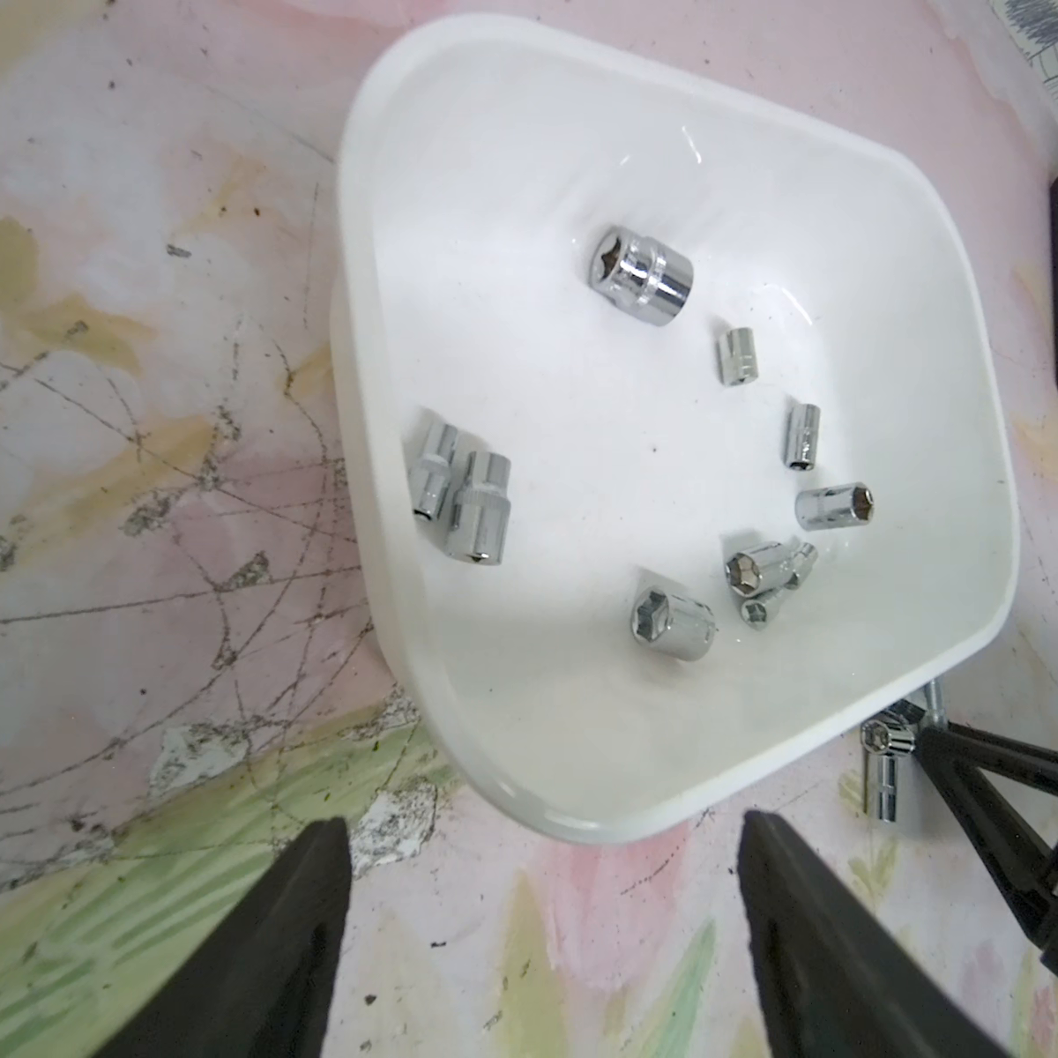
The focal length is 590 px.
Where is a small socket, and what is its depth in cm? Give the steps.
Pixel: (805, 416)
Endpoints: (798, 470), (805, 403)
Size in the image = sqrt((805 - 798)^2 + (470 - 403)^2) = 67 px
True size ≈ 2.8 cm
Distance from the camera = focal length * true size / size in the image = 590 * 2.8 / 67 = 24.7 cm
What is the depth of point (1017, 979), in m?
0.304
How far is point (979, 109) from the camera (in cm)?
41.3
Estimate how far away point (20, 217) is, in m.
0.135
